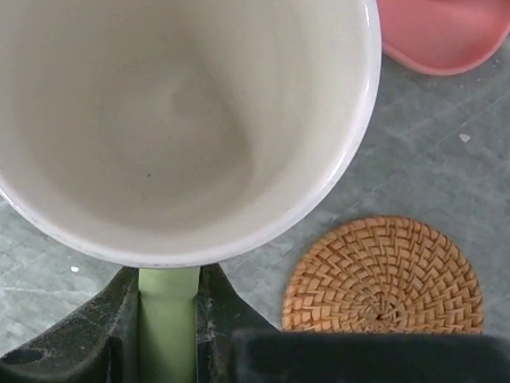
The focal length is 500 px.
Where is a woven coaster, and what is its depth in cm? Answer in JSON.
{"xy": [383, 280], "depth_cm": 26.0}
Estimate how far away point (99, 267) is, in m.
0.264
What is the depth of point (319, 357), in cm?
3.3
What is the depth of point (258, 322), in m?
0.092
